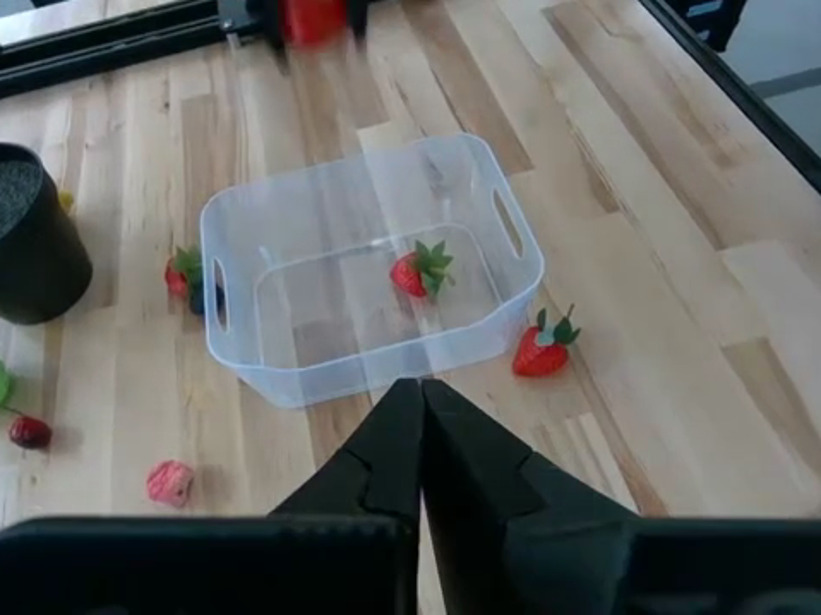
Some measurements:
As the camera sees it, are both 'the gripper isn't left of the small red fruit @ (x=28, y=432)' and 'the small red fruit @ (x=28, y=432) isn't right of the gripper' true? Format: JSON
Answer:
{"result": "yes"}
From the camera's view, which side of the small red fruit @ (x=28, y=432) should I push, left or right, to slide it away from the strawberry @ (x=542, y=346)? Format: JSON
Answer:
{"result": "right"}
